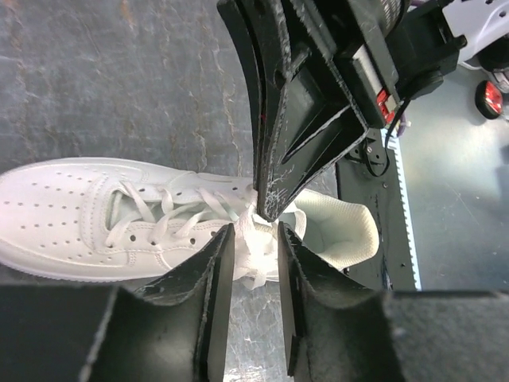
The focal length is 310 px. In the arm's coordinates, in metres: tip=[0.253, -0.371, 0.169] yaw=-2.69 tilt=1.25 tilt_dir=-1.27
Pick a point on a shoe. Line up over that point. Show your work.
Shoe: pixel (83, 219)
Spot straight below the gripper: (185, 264)
Gap right in the image ≈ -0.083 m
Gap up in the image ≈ 0.018 m
Image right, in the arm's axes = (cos(yaw), sin(yaw)) = (cos(-2.69), sin(-2.69)) = (-0.900, -0.436)
Image up, in the arm's axes = (-sin(yaw), cos(yaw)) = (0.436, -0.900)
Move = gap right * image right + gap up * image up = -0.083 * (-0.900, -0.436) + 0.018 * (0.436, -0.900) = (0.083, 0.020) m
Goal = tip + move = (0.253, -0.371) + (0.083, 0.020) = (0.336, -0.351) m
Distance to move = sqrt(0.083^2 + 0.020^2) = 0.085 m
Lined up already (within 0.02 m)? 0.085 >= 0.02, so no
